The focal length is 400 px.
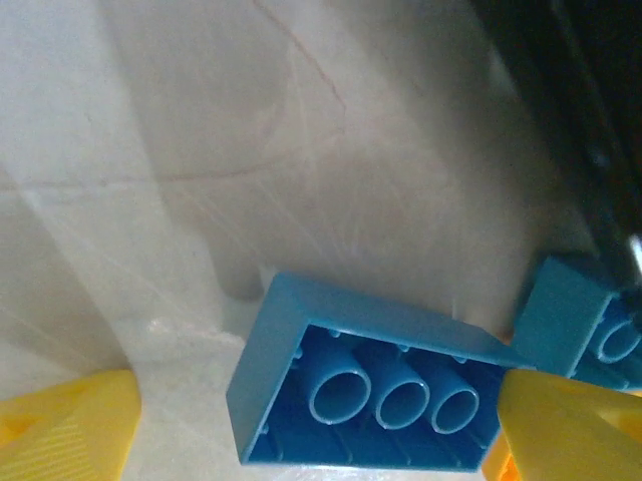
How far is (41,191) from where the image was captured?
7.2cm

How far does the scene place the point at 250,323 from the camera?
9.5 centimetres

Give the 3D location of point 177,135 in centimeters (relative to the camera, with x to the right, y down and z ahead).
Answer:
(-2.6, -2.0, 7.3)

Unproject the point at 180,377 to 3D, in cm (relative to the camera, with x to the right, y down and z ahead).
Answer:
(-3.3, 3.3, 9.6)

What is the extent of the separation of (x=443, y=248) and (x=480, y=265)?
0.54 inches

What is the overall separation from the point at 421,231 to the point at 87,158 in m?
0.07

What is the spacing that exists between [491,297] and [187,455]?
96 millimetres

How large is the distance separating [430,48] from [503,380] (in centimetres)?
7.6

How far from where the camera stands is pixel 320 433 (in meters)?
0.09

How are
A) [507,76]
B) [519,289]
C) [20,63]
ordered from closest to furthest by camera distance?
[20,63], [507,76], [519,289]

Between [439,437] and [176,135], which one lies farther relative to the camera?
[439,437]

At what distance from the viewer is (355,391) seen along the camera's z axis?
0.272ft

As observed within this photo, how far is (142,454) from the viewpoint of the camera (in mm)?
104

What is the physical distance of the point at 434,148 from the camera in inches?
3.44

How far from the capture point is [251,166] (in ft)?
0.26

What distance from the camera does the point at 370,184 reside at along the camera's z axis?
0.09m

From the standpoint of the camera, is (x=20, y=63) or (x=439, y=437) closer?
(x=20, y=63)
